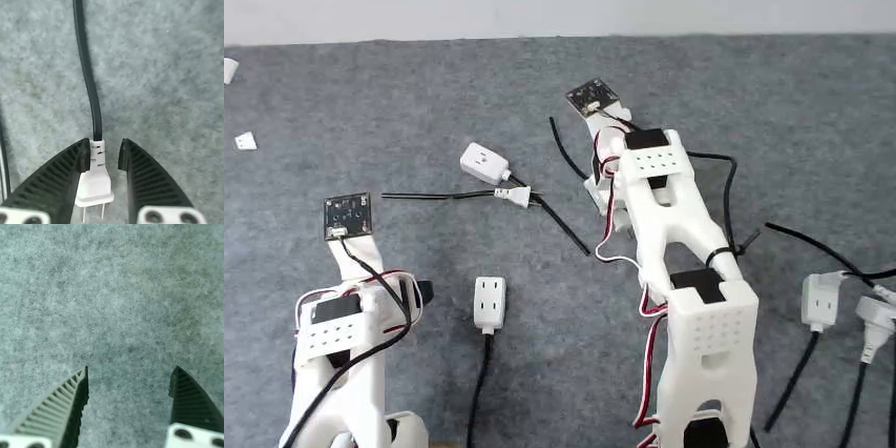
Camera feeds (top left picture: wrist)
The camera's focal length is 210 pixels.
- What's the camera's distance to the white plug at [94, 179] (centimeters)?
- 12.4 centimeters.
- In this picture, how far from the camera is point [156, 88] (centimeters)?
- 13.6 centimeters.
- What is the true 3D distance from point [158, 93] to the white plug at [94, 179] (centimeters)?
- 6.6 centimeters.
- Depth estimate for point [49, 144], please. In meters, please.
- 0.135 meters.
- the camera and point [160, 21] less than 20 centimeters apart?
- Yes.
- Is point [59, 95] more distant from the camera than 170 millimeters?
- No.
